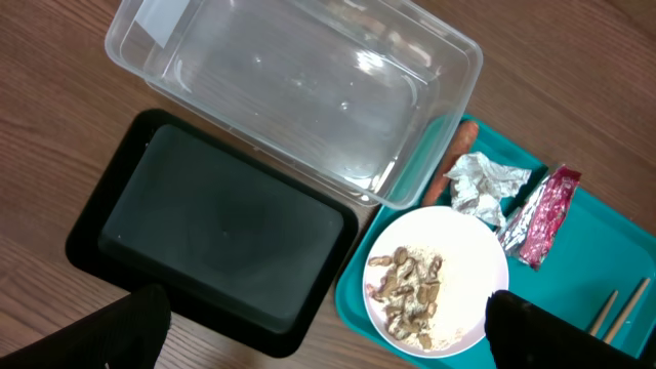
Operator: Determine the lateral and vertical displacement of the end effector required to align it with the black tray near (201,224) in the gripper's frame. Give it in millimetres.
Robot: Left by 148 mm, down by 140 mm.
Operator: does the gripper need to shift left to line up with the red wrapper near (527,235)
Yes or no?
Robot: No.
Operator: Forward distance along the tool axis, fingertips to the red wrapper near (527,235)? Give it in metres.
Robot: 0.267 m.
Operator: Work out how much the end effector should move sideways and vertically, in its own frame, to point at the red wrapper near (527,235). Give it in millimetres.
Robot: Right by 243 mm, down by 161 mm.
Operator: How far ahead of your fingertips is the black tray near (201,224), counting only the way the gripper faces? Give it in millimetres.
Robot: 257 mm.
